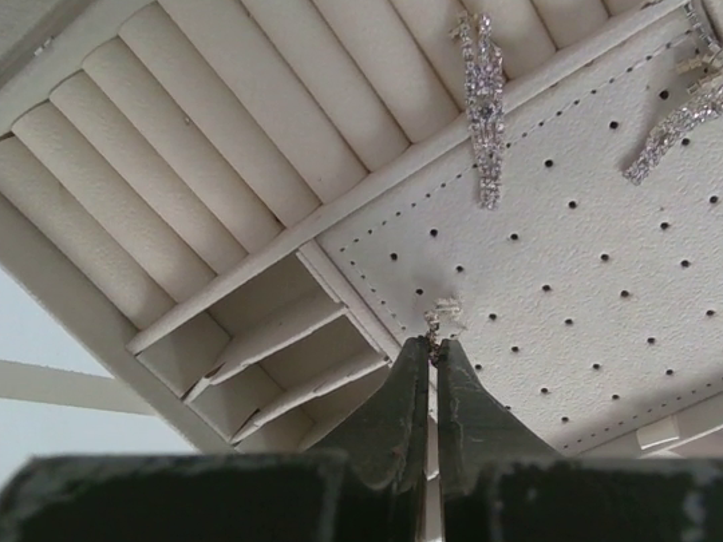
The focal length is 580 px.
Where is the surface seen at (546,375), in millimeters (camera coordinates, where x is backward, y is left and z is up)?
(-155, -52, -29)

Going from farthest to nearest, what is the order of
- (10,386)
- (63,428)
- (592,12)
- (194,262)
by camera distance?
(63,428), (194,262), (10,386), (592,12)

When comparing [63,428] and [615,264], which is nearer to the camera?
[615,264]

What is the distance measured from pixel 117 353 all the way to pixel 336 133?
86 mm

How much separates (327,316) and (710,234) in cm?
9.9

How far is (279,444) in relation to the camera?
192 mm

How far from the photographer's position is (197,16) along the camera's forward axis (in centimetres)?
13.6

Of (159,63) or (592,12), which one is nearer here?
(592,12)

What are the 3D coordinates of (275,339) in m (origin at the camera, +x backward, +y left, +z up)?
(-0.168, 0.024, -0.019)

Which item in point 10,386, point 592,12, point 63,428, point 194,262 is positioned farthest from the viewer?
point 63,428

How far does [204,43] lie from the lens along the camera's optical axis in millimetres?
139

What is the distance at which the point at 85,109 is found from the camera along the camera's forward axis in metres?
0.152

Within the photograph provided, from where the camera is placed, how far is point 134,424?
0.992ft

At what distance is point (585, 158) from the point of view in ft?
0.420

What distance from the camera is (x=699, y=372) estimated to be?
5.72 inches

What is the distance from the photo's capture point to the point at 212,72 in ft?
0.468

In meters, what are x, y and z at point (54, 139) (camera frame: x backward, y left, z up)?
(-0.155, 0.076, 0.033)

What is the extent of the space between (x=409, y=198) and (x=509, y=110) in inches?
1.26

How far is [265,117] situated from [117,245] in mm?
57

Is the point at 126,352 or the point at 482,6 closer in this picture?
the point at 482,6

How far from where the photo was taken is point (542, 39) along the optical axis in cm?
12.5

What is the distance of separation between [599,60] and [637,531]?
11.4 cm

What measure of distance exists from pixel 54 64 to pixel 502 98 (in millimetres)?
101
